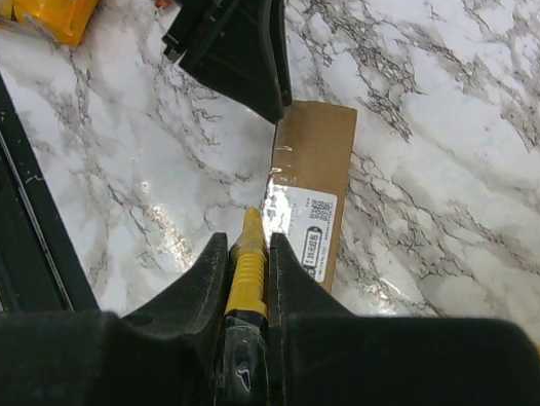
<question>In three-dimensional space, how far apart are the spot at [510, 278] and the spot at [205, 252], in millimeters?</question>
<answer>377 millimeters</answer>
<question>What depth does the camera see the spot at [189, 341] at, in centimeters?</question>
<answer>6.1 centimeters</answer>
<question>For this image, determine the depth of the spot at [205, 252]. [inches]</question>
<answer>4.8 inches</answer>
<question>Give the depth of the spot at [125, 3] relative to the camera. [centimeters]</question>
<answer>49.8 centimeters</answer>
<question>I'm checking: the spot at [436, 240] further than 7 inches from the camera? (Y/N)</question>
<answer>Y</answer>
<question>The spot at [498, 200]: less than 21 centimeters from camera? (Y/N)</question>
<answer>N</answer>
